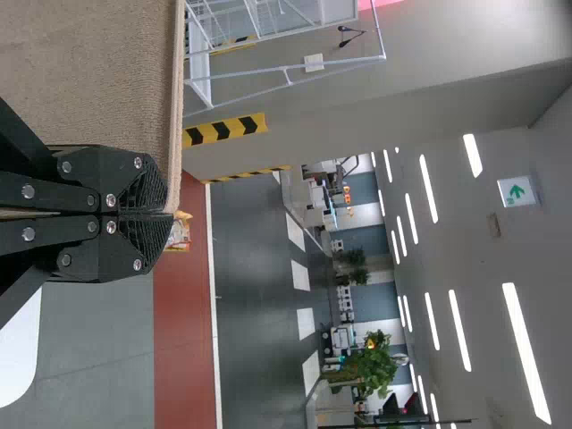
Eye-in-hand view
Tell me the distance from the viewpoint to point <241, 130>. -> 232.3 centimeters.
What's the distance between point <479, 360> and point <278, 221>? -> 366.6 centimeters.
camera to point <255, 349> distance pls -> 386.7 centimeters.
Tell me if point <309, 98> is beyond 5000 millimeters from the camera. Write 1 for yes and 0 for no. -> 0
